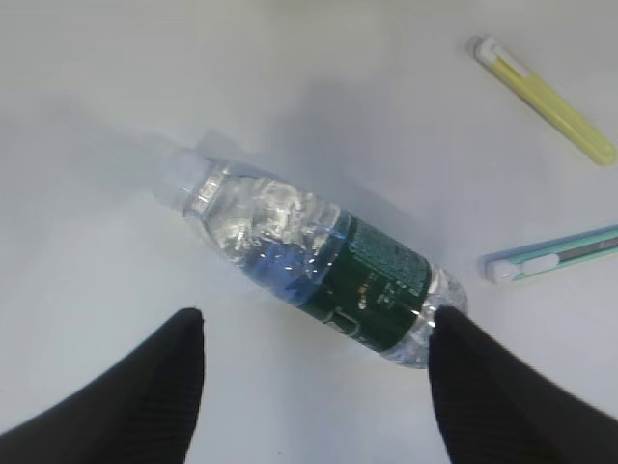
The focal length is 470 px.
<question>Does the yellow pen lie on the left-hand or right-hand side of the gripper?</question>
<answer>Right</answer>
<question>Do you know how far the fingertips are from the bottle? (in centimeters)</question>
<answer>12.2 cm</answer>
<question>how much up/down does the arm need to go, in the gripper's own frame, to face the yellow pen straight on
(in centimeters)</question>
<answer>Up by 4.2 cm</answer>
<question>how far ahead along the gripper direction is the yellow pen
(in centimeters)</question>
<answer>22.5 cm</answer>
